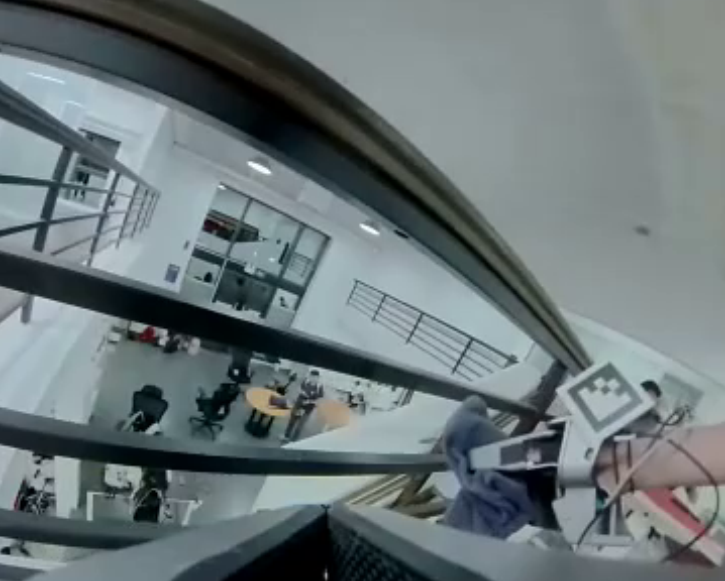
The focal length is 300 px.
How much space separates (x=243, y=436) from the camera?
5340mm

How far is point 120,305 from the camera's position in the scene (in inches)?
8.92

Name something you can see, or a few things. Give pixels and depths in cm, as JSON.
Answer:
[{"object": "cloth", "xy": [479, 477], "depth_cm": 27.5}, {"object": "handrail", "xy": [275, 99], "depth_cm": 24.4}]

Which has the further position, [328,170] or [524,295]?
[524,295]

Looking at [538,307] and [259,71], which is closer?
[259,71]

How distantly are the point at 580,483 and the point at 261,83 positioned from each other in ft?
1.443

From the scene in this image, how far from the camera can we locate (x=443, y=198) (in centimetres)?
37.6

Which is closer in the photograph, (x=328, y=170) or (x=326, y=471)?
(x=328, y=170)

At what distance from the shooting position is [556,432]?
0.253 m

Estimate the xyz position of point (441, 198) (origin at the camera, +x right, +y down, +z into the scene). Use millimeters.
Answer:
(96, -113, 374)

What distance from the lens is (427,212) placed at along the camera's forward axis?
37.4cm

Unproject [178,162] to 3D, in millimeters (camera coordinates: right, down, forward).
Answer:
(-4326, -3299, 6583)

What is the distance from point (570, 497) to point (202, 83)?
475 millimetres

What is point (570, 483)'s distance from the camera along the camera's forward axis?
0.217m

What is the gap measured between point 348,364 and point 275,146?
0.265 meters

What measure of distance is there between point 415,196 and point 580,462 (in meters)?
0.315

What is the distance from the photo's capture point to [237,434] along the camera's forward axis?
5.317 metres

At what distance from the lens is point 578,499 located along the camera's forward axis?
20.9 cm
